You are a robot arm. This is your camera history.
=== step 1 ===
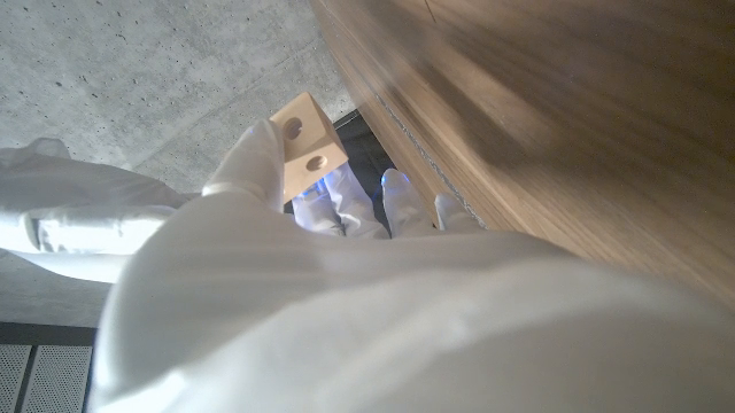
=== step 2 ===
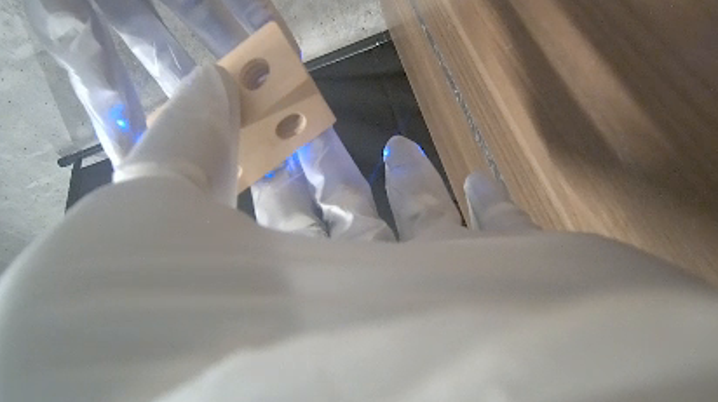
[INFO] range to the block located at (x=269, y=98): 0.134 m
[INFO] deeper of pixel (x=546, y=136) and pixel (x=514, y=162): pixel (x=514, y=162)
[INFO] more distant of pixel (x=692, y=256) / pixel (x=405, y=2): pixel (x=405, y=2)
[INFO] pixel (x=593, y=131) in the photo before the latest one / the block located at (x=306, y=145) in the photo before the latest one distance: 0.128 m
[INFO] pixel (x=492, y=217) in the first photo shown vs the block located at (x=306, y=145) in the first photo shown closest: the block located at (x=306, y=145) in the first photo shown
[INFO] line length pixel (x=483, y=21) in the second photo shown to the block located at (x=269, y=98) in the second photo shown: 0.174 m
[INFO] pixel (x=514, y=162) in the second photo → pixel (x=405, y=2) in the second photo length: 0.313 m
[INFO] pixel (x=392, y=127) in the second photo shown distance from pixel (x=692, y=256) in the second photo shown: 0.608 m
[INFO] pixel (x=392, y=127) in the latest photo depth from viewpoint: 0.716 m
